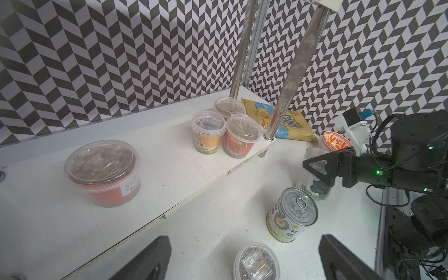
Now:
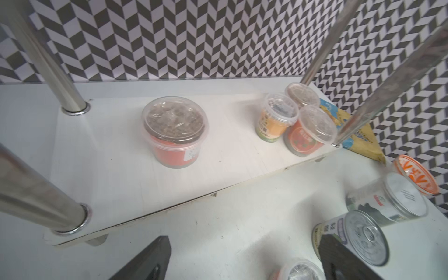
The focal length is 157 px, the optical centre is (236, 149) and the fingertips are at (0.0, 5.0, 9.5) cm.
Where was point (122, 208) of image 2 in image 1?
[63, 262]
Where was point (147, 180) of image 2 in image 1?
[87, 226]
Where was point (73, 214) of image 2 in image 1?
out of view
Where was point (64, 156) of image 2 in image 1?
out of view
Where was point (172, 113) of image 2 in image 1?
[98, 157]
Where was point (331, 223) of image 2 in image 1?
[275, 205]
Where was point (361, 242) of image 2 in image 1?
[296, 211]
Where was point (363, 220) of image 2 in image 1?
[296, 193]
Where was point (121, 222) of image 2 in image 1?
[65, 275]
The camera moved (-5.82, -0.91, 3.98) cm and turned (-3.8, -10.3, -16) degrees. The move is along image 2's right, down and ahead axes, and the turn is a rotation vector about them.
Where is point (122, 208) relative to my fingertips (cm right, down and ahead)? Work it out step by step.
Match in image 1: (63, 262)
Lens distortion: small, but non-square pixels can throw off triangulation
Depth ≈ 18.5 cm
Right of the camera ≈ -13.6 cm
Down from the camera ≈ 6.5 cm
From the fingertips = (right, down, depth) - fingertips = (-13.6, 6.5, 18.5) - (0.0, 5.0, 9.5) = (-13.6, 1.5, 9.0) cm
Would the fingertips close on that exact spot? no
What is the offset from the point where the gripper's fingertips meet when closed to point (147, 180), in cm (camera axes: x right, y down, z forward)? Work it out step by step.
Match in image 1: (87, 226)
Lens distortion: small
Without the rotation = (87, 226) rotated by (3.8, 10.3, 16) degrees = (124, 171)
Parallax in x = 124 - 147 = -23 px
Pixels from centre = 124 - 236 = -112 px
Depth = (focal length * move right - pixels from centre * move ahead) / parallax = (157 * (-5.82) - (-112) * 3.98) / (-23) = (-913.74 - (-445.76)) / (-23) = -467.98 / (-23) = 20.3 cm
Right of the camera ≈ -11.7 cm
Down from the camera ≈ 3.7 cm
From the fingertips = (right, down, depth) - fingertips = (-11.7, 3.7, 20.3) - (0.0, 5.0, 9.5) = (-11.7, -1.3, 10.8) cm
Would the fingertips close on that exact spot? no
